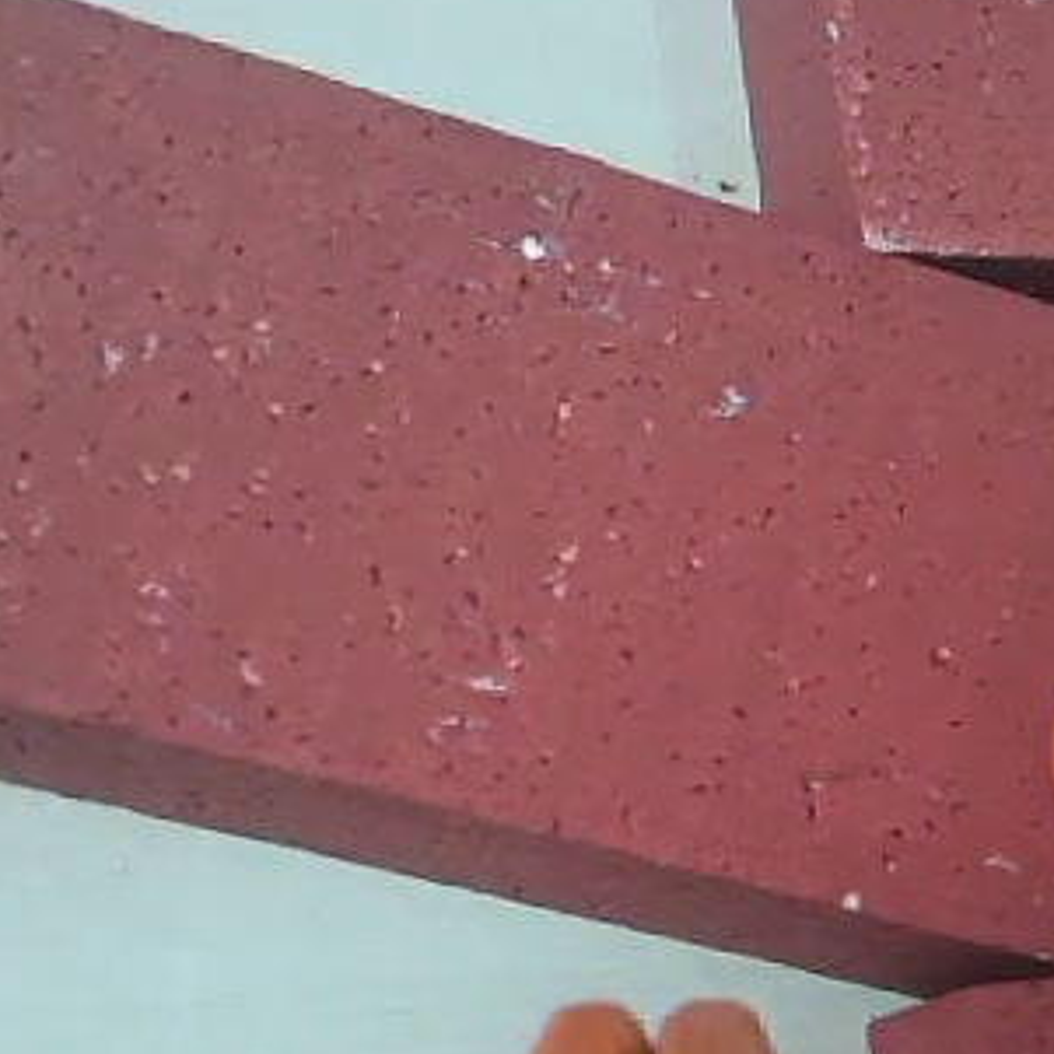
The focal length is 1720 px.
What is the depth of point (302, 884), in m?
0.295
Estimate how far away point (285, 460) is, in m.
0.265
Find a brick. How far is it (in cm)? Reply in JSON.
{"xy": [141, 418], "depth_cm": 26.2}
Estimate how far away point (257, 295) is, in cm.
27.2
